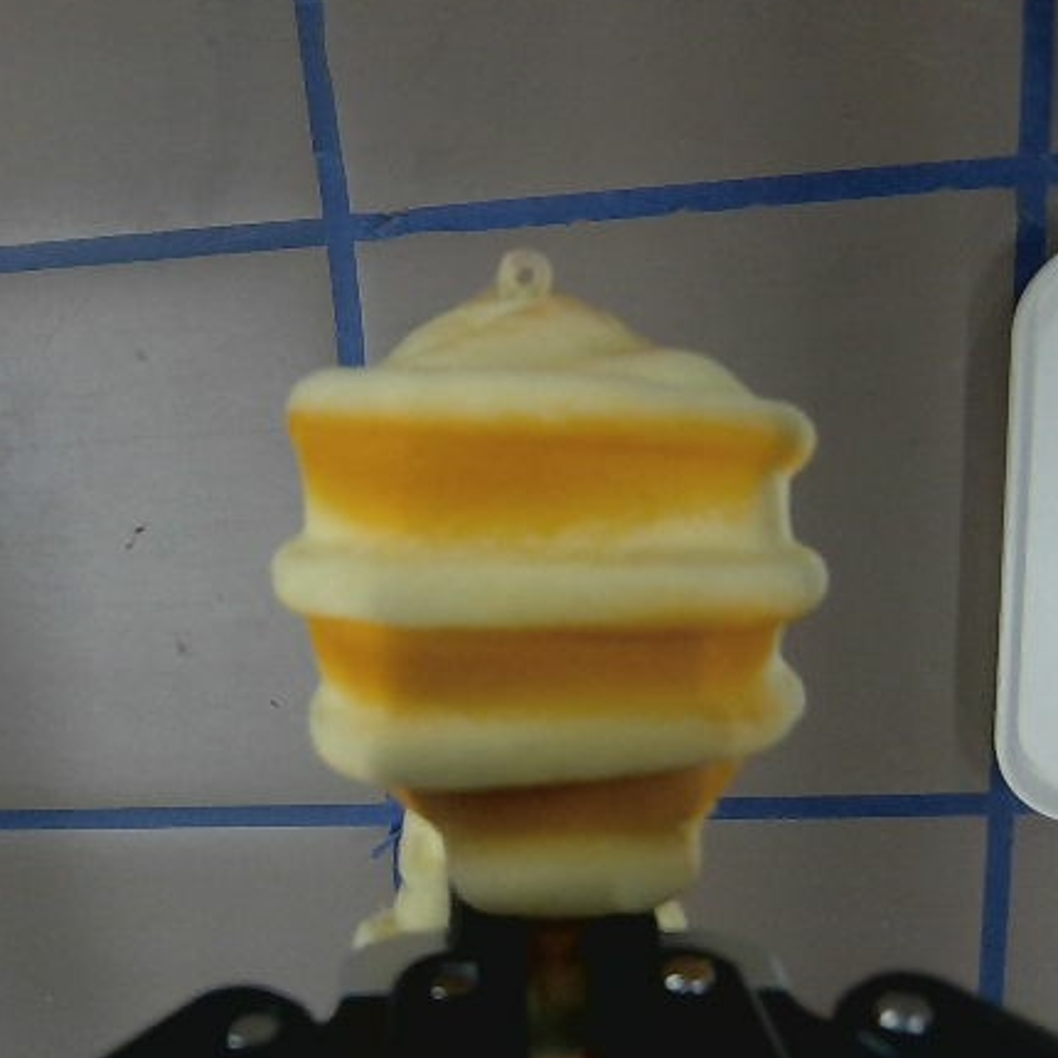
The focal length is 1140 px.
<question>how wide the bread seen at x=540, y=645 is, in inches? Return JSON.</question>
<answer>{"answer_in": 2.4}</answer>
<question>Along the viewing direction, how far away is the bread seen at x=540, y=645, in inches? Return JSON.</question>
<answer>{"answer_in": 4.7}</answer>
